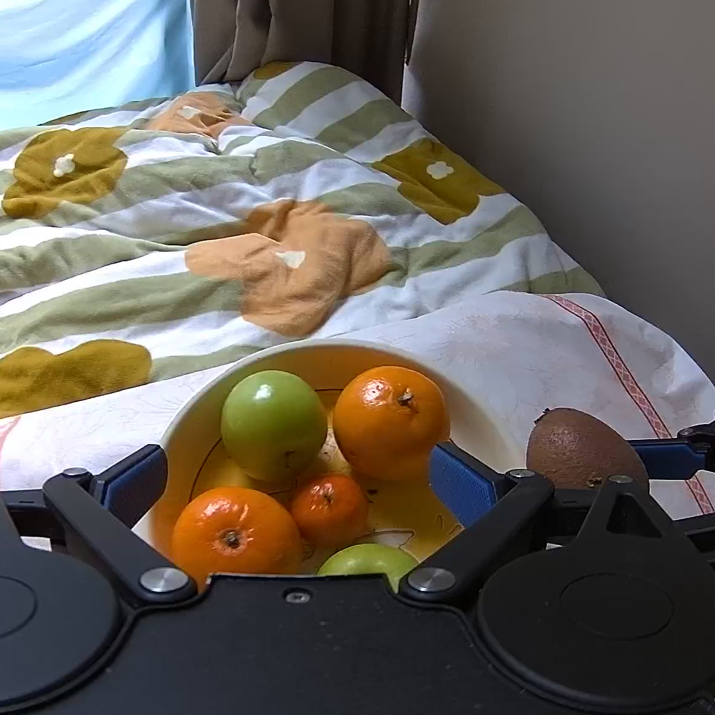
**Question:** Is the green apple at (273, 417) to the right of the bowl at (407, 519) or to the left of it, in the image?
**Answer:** Left

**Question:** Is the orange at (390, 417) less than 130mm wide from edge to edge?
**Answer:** Yes

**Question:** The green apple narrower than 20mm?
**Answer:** No

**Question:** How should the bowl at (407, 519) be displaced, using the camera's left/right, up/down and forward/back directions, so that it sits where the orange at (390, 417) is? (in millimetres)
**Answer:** 15mm to the left, 59mm up, 15mm back

